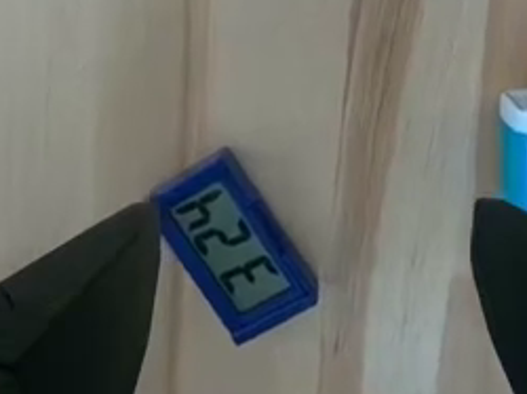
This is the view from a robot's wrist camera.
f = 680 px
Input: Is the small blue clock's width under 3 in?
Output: Yes
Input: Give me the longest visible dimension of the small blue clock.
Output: 2.5 in
